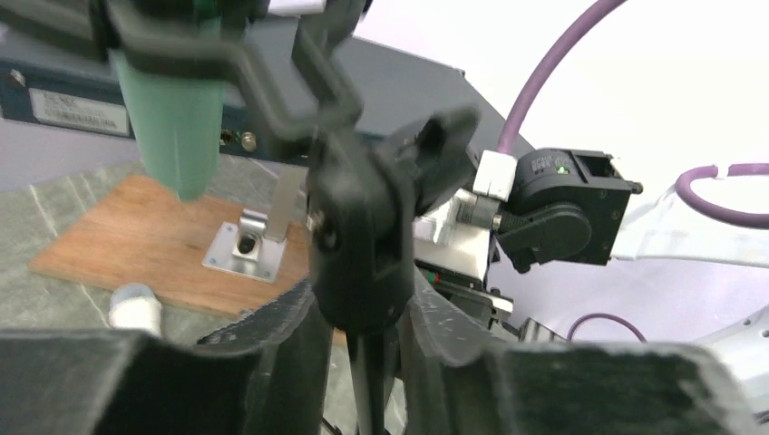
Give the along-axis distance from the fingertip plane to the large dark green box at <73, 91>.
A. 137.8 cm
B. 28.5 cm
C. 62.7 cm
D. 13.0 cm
D
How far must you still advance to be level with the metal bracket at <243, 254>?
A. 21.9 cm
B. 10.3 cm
A
